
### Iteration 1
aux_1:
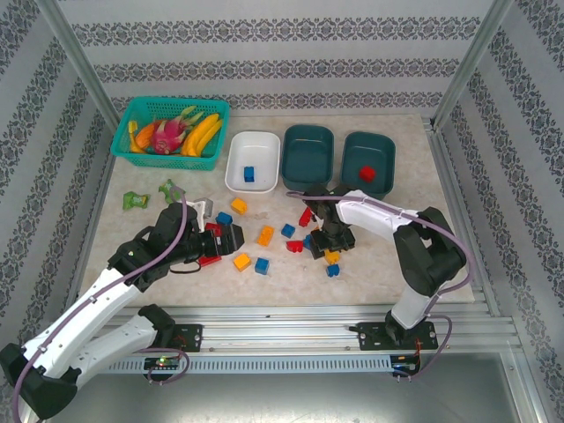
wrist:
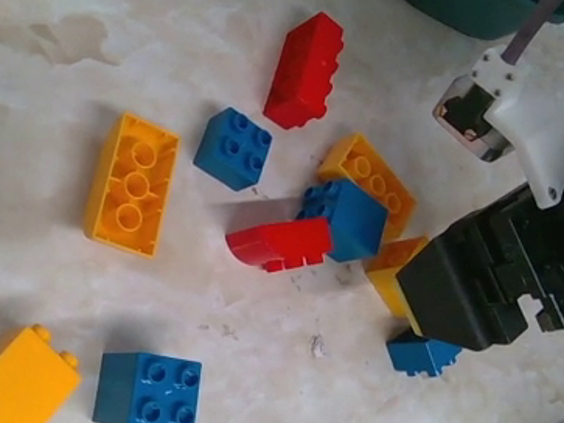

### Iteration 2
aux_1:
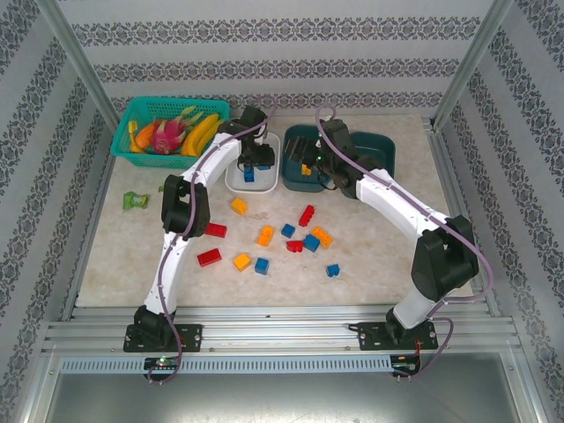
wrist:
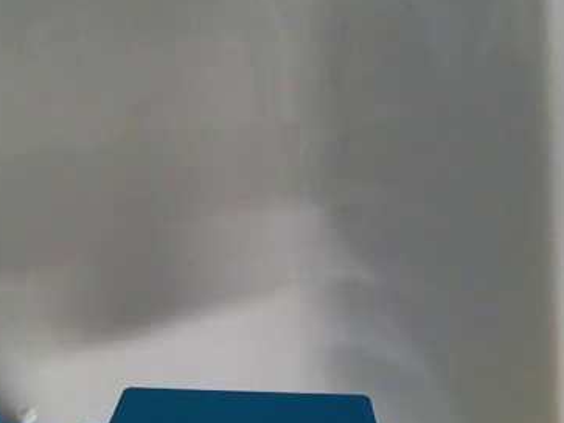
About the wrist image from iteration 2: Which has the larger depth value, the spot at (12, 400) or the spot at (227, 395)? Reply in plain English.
From the camera's viewpoint, the farther of the spot at (12, 400) and the spot at (227, 395) is the spot at (12, 400).

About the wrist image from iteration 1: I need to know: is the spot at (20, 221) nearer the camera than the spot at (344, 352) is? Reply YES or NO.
YES

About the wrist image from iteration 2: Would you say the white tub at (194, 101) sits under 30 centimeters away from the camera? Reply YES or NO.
YES

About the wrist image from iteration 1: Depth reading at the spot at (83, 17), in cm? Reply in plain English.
Measured from the camera, the spot at (83, 17) is 30.4 centimeters away.

